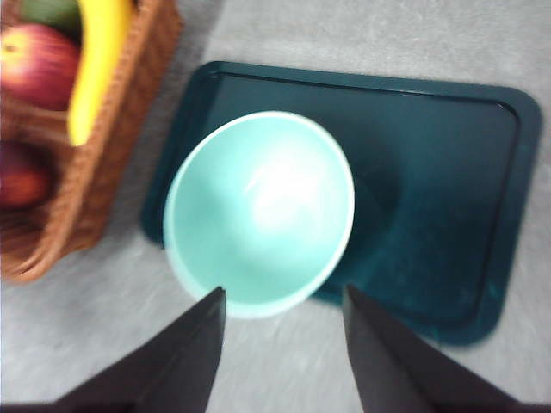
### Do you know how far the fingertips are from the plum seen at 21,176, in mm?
about 300 millimeters

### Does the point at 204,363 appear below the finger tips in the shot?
yes

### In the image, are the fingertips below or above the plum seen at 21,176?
below

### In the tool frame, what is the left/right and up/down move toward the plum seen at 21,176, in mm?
217 millimeters left / 23 millimeters down

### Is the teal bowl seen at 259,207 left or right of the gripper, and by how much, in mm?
17 millimeters left

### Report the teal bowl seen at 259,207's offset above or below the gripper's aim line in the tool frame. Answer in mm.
32 millimeters down

